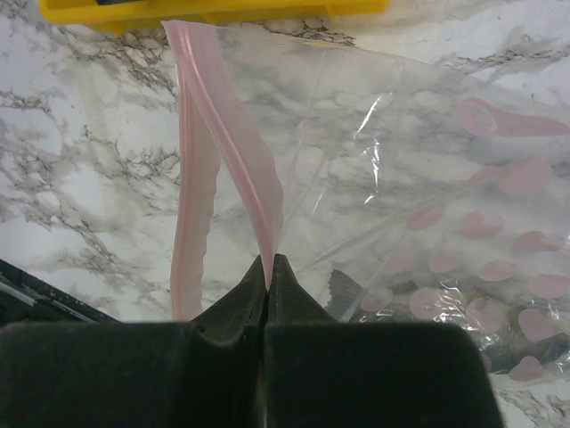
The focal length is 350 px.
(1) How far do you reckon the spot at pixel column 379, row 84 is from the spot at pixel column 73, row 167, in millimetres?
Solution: around 386 millimetres
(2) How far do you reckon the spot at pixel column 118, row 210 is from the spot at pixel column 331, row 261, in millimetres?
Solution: around 268 millimetres
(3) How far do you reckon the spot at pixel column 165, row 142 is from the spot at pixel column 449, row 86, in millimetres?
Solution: around 302 millimetres
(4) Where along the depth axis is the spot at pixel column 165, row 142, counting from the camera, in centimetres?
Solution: around 40 centimetres
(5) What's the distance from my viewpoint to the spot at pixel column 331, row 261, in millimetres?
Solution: around 353 millimetres
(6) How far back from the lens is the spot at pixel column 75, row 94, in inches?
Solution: around 17 inches
